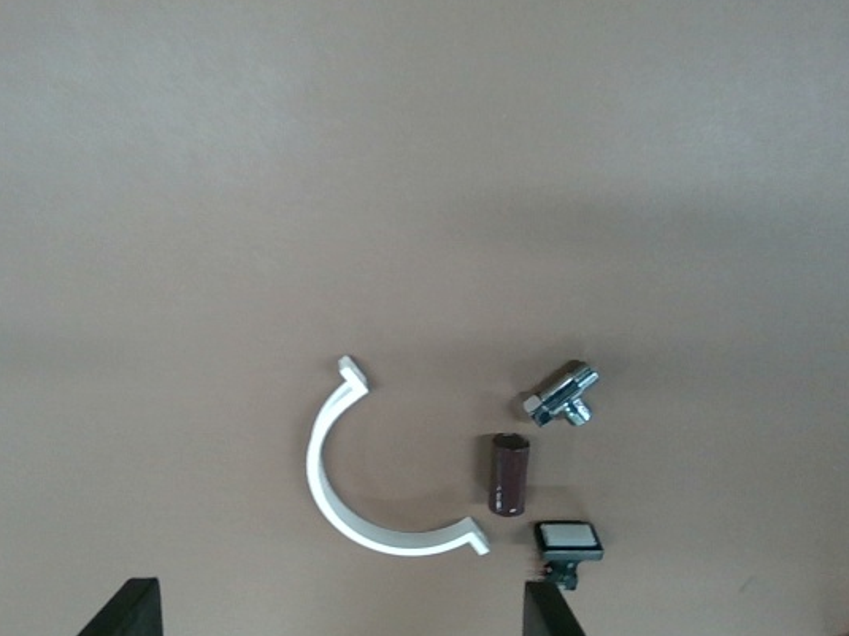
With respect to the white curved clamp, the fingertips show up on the left side of the frame.
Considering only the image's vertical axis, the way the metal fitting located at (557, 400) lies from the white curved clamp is up.
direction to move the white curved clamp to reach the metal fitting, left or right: right
